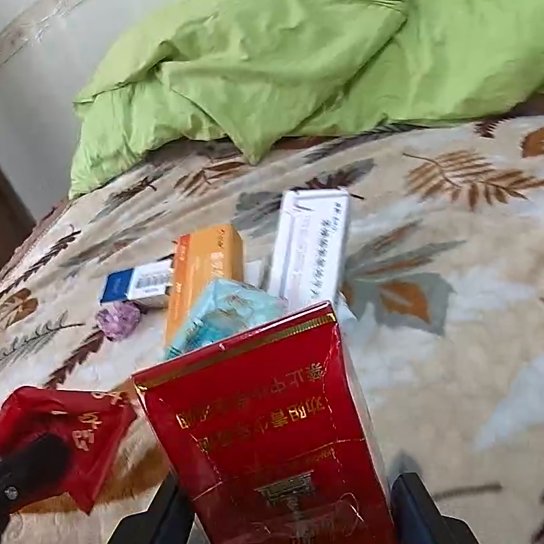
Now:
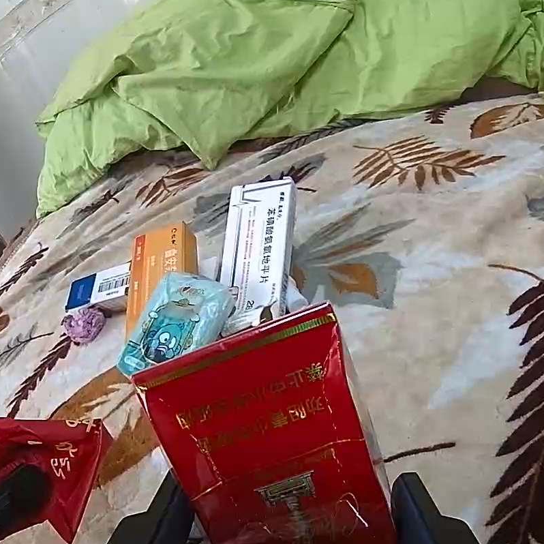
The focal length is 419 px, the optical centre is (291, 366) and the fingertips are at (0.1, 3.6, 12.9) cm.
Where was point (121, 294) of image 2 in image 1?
[161, 292]
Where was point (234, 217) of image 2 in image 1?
[286, 224]
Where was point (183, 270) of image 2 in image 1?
[230, 277]
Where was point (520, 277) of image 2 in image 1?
out of view
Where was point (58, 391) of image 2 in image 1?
[89, 388]
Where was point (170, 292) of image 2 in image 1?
[217, 299]
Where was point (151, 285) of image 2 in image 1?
[196, 289]
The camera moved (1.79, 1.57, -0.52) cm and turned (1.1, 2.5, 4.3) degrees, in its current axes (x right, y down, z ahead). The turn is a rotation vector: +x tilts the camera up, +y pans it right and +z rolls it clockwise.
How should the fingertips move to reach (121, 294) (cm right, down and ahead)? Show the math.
Same point in image 1: (161, 292)
Lens distortion: too large to triangulate
Depth by eye: about 32.7 cm
Right of the camera: about -14.2 cm
Down from the camera: about -6.1 cm
Offset = (right, down, depth) - fingertips = (-14.2, -6.1, 32.7) - (0.1, 3.6, 12.9) = (-14.3, -9.7, 19.8) cm
Between the fingers? no
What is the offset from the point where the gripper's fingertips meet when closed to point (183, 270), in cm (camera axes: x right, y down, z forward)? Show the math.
Same point in image 1: (230, 277)
Lens distortion: too large to triangulate
Depth by eye: about 29.0 cm
Right of the camera: about -7.8 cm
Down from the camera: about -6.9 cm
Offset = (right, down, depth) - fingertips = (-7.8, -6.9, 29.0) - (0.1, 3.6, 12.9) = (-7.9, -10.5, 16.1) cm
Between the fingers? no
